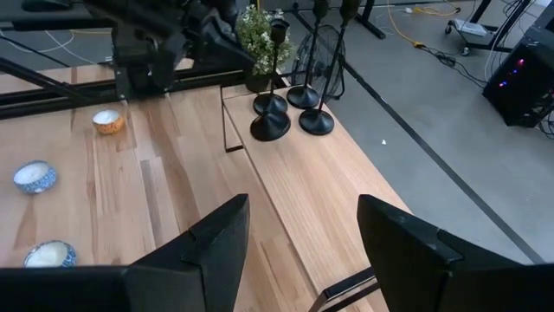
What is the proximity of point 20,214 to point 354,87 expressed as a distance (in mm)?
2328

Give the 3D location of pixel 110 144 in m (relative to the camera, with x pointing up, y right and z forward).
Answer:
(0.027, -0.394, 0.636)

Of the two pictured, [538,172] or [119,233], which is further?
[538,172]

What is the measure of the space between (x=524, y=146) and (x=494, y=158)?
38.2cm

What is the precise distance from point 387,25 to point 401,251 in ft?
12.551

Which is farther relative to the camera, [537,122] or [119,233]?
[537,122]

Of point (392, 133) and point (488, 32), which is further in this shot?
point (488, 32)

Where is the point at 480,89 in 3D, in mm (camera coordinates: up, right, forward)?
(639, 1907, 2670)

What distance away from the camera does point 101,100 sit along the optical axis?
0.709m

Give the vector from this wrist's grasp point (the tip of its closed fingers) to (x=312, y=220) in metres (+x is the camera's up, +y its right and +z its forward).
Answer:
(-0.075, 0.032, 0.300)

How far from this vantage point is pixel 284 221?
0.402 meters

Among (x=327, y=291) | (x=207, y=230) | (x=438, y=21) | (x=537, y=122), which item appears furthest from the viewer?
(x=438, y=21)

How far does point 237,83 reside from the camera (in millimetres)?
844

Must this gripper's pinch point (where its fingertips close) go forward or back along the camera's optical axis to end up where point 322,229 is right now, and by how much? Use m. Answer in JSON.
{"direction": "forward", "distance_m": 0.293}

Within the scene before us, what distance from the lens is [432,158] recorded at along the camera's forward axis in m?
1.973

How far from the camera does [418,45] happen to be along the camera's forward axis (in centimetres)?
307.8

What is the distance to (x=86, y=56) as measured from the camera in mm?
2202

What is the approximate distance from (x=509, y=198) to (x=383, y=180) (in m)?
1.898

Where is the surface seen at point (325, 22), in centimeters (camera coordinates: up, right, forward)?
(151.0, 47.9, 314.6)

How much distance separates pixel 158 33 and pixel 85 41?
2644mm

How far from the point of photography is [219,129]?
2.329ft

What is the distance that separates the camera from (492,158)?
205.4 cm

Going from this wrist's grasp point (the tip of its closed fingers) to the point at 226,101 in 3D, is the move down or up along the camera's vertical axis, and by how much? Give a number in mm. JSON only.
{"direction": "up", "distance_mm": 127}

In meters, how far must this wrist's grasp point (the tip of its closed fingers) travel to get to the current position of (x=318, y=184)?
0.350

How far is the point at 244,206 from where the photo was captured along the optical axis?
0.301 feet

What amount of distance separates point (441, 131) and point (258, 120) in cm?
212.6

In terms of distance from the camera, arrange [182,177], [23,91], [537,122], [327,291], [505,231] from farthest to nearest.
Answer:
[537,122], [505,231], [23,91], [182,177], [327,291]
